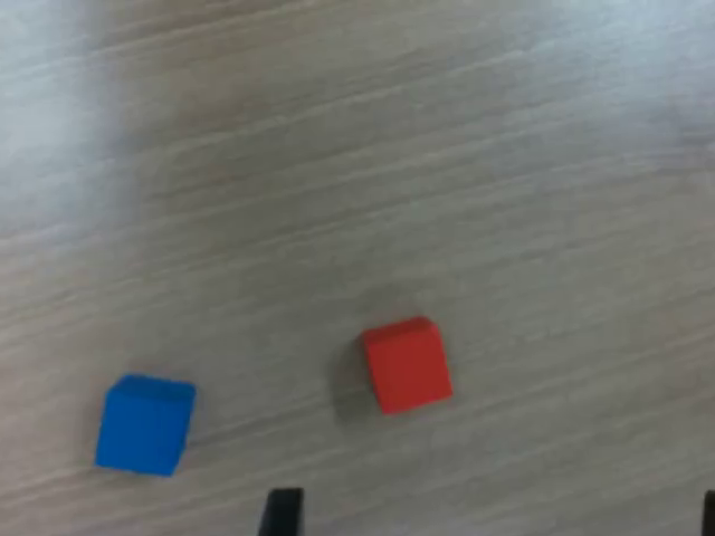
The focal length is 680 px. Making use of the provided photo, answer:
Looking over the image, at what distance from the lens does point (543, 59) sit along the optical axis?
252mm

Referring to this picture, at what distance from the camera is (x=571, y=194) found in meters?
0.258

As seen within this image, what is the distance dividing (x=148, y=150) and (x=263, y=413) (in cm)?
10.4

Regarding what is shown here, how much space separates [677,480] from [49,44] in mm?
285

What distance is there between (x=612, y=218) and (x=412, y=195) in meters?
0.077

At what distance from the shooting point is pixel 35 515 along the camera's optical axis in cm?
25.0

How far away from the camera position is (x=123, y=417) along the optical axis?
22.4 cm

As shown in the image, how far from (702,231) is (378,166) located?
0.419 ft

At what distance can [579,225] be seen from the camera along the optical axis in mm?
259

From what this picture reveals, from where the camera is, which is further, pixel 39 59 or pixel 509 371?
pixel 509 371

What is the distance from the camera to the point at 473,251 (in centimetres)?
25.6

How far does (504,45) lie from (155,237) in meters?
0.144

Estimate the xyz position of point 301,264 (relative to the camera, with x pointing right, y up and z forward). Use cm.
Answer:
(-2.0, 0.2, 25.1)

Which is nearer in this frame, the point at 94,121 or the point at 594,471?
the point at 94,121

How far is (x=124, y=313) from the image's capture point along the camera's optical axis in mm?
246

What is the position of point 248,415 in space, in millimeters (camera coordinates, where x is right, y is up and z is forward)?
(-40, -54, 254)

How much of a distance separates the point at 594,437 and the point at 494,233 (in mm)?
89

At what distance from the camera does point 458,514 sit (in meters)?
0.265

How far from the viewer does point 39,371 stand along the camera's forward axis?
0.245 m

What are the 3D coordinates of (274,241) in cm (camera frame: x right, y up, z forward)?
(-3.0, 1.0, 24.9)
